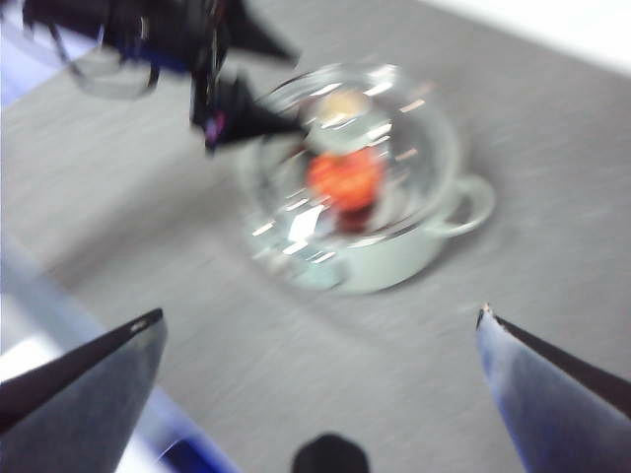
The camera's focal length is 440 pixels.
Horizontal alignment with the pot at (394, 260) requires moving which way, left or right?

Right

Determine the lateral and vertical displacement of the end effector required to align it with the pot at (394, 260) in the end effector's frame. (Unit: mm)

Right by 74 mm, down by 116 mm

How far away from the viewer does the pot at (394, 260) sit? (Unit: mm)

453 mm

